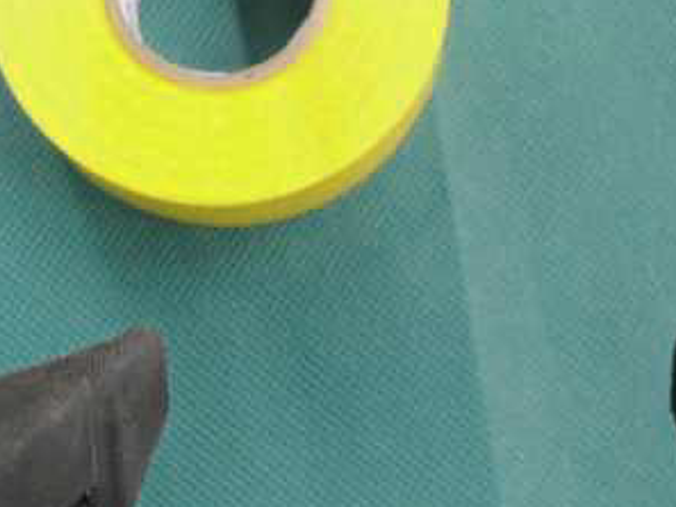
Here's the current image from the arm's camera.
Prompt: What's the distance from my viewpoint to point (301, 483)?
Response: 0.237 meters

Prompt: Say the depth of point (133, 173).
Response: 0.228 meters

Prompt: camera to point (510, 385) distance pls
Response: 0.239 meters

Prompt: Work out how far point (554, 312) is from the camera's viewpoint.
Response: 0.241 meters

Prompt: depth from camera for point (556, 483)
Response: 0.236 meters

